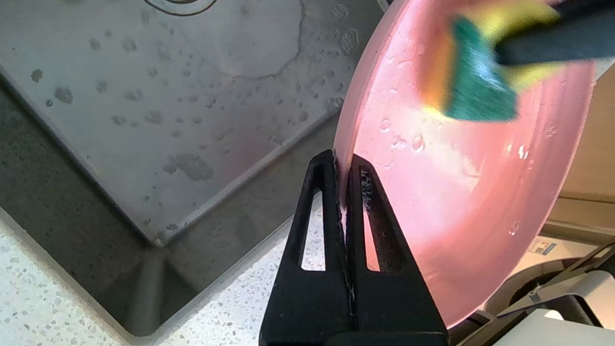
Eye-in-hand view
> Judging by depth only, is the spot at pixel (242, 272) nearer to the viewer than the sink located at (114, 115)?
Yes
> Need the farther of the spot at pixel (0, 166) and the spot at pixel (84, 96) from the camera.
I think the spot at pixel (84, 96).
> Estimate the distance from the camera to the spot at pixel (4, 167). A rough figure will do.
About 27 centimetres from the camera.
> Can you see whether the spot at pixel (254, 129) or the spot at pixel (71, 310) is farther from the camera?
The spot at pixel (254, 129) is more distant.
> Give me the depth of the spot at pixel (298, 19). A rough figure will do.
Estimated at 51 centimetres.
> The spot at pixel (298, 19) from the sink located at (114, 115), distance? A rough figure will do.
Straight line: 28 centimetres.
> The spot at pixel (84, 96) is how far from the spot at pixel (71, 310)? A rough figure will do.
Just about 28 centimetres.
